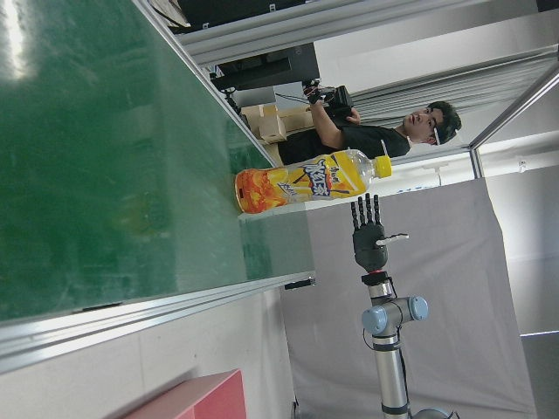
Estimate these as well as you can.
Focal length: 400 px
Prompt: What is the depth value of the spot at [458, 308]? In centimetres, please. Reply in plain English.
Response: Somewhere near 159.8 centimeters.

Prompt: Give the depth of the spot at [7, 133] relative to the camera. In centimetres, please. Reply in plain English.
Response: Approximately 18.0 centimeters.

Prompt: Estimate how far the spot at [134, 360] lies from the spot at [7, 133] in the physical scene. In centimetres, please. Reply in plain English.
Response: About 50.6 centimeters.

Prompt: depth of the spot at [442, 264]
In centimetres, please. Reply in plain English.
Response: Maybe 163.2 centimeters.

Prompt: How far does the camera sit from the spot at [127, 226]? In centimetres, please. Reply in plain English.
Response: Estimated at 26.3 centimeters.

